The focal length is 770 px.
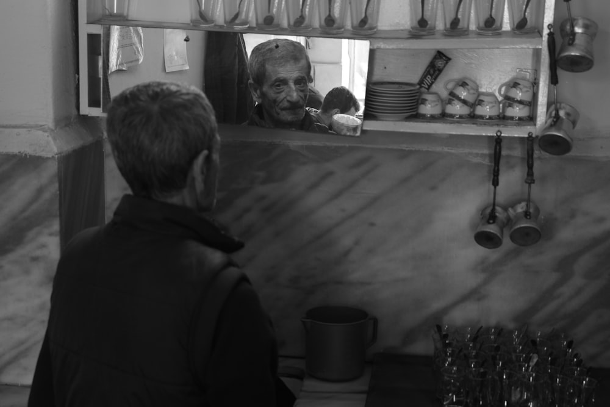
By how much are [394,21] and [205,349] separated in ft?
4.37

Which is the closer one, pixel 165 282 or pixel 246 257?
pixel 165 282

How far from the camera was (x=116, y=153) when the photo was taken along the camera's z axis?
120 centimetres

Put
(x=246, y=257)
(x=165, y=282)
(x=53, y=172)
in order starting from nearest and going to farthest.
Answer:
(x=165, y=282) → (x=53, y=172) → (x=246, y=257)

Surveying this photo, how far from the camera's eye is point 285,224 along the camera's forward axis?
2.33m

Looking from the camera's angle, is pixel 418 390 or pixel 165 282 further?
pixel 418 390

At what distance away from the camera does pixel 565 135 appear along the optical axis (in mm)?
1922

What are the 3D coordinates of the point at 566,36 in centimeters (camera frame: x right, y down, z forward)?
(66, -42, 194)

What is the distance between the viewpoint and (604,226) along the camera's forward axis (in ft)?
7.16

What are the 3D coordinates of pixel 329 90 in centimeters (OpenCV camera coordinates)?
(6, -30, 207)

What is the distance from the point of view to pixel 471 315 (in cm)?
230

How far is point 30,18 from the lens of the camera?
6.56ft

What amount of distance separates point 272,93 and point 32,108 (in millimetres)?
637

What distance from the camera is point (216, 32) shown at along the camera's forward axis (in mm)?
2104

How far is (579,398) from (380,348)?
65 centimetres

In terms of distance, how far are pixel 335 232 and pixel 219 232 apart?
113 centimetres

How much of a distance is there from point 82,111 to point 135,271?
1.12m

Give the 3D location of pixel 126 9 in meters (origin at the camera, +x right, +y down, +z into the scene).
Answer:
(-0.52, -0.56, 2.25)

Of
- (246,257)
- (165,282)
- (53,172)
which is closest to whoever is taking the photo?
(165,282)

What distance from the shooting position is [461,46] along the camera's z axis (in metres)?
1.95

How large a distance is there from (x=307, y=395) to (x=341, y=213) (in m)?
0.54

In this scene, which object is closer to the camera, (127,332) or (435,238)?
(127,332)

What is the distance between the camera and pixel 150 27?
7.04 feet
